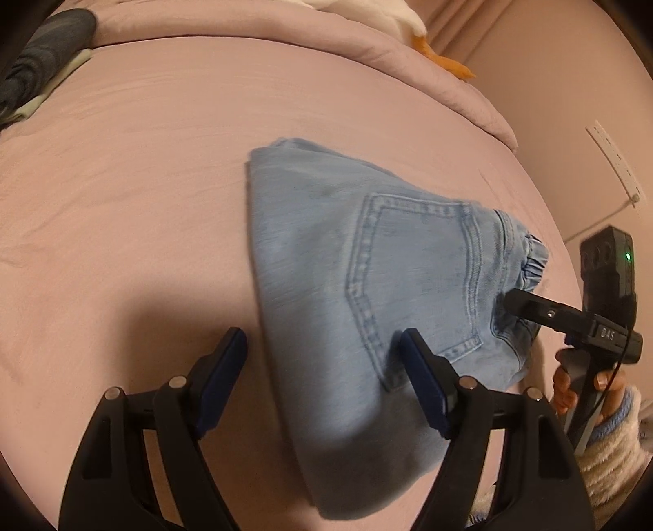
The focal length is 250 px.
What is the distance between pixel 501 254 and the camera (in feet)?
0.44

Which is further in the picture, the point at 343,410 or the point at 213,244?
the point at 213,244

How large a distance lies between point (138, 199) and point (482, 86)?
160.3 cm

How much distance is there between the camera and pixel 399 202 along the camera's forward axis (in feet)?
0.40

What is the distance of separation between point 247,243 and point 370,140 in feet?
0.57

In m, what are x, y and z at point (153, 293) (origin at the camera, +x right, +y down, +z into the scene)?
(-0.082, 0.013, 0.095)

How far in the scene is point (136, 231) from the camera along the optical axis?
101 mm

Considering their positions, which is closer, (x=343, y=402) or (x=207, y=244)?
(x=343, y=402)

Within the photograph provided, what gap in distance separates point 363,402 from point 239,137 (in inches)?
7.21

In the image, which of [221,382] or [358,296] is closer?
[221,382]

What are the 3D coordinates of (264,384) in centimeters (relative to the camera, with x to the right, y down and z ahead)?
(-2.9, 5.4, 10.0)

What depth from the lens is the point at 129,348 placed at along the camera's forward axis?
8.0 cm

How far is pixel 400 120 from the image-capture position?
0.29 metres

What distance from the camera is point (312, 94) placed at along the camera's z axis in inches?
9.05

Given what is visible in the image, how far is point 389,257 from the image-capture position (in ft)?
0.37

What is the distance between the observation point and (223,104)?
0.554 feet

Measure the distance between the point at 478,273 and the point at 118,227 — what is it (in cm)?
20.8
